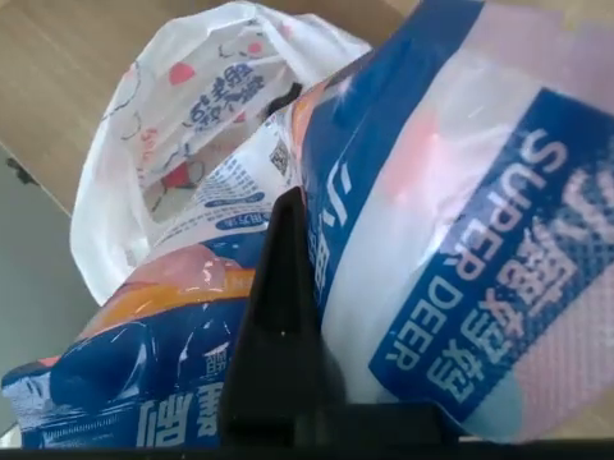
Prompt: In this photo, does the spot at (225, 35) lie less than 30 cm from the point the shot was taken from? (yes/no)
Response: No.

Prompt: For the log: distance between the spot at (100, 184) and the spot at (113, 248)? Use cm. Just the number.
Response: 5.8

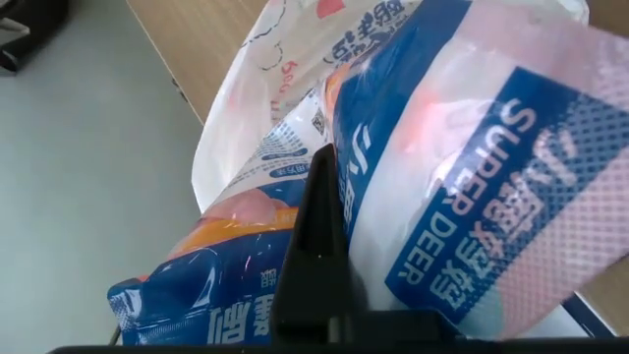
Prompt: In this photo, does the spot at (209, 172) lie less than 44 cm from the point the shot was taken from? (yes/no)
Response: Yes.

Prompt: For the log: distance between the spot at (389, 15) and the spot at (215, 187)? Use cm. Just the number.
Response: 24.1

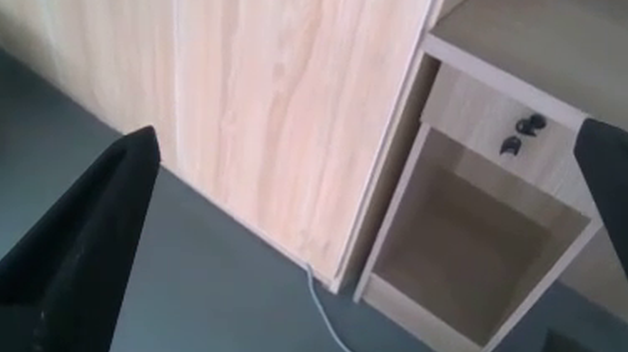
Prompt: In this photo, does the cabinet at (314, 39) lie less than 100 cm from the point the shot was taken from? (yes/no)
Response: Yes.

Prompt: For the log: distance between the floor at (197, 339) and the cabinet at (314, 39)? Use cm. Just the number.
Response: 56.9

